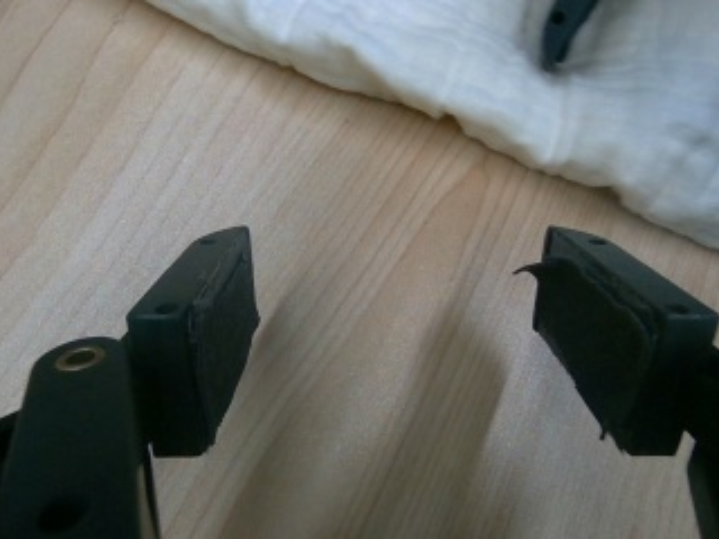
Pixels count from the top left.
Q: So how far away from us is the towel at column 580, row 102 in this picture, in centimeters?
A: 13.0 centimeters
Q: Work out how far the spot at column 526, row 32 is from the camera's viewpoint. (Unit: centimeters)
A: 13.9 centimeters
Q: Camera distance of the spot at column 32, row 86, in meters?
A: 0.131 meters
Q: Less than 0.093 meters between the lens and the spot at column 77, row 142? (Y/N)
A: N
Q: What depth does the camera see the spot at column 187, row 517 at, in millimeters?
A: 99 millimeters
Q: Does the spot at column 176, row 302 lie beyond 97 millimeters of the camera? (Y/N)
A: N
